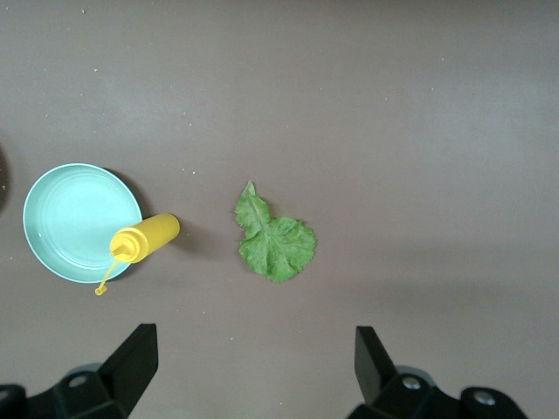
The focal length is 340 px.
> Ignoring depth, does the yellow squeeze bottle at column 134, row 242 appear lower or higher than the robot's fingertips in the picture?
higher
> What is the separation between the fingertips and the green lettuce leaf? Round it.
0.39 m
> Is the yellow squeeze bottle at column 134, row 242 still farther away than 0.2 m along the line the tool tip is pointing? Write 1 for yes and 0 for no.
1
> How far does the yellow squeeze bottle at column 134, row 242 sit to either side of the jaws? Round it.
left: 0.17 m
